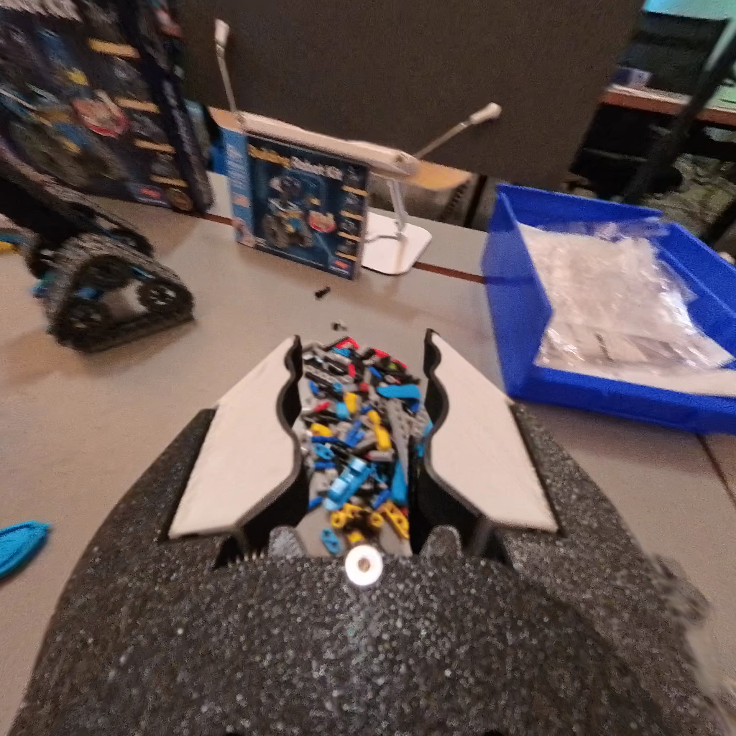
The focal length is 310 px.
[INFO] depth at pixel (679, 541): 0.220 metres.
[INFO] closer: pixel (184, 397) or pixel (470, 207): Pixel (184, 397).
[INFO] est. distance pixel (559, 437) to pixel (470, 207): 1.869 metres.
